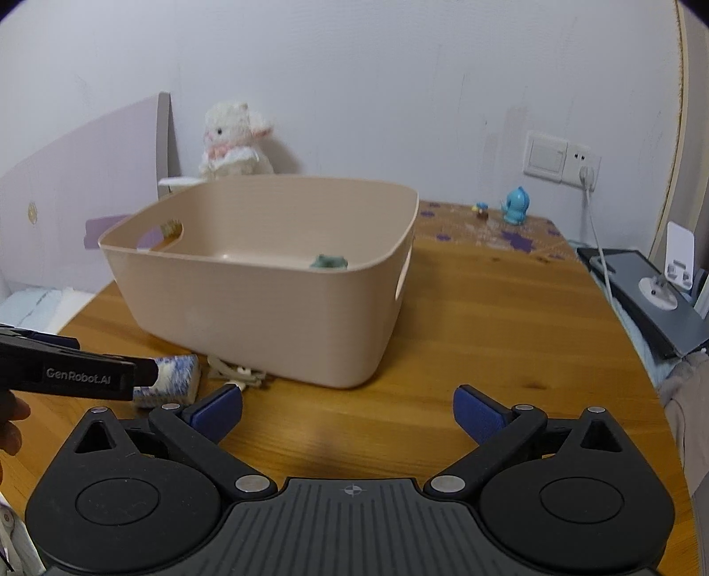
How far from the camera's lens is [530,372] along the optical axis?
0.270 metres

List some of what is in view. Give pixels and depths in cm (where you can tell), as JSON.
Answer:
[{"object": "beige plastic basket", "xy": [248, 293], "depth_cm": 20.4}, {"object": "beige hair clip", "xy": [237, 372], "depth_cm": 26.5}, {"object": "blue-and-white patterned packet", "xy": [171, 381], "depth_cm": 23.8}, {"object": "cable", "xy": [585, 177]}, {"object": "blue figurine", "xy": [515, 212], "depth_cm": 54.1}]

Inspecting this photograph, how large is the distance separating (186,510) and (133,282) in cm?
26.9

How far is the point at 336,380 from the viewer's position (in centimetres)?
24.8

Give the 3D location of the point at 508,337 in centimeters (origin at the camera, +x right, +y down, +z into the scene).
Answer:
(15.5, 2.7, 31.0)

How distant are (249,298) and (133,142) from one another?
718 millimetres

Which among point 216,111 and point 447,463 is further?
point 216,111

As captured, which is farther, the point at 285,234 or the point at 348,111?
the point at 348,111

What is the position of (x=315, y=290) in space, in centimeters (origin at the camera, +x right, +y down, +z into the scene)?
(-2.3, -1.2, 19.1)

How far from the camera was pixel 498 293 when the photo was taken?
1.223 ft

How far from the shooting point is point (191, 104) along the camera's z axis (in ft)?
1.903

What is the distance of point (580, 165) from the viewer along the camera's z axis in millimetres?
509

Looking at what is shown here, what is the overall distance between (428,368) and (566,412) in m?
0.132

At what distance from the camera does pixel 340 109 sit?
22.03 inches

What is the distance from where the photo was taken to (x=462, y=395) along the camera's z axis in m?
0.124

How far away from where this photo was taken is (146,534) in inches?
1.46

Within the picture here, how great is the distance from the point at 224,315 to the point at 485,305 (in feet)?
0.895

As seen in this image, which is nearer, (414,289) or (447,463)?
(447,463)
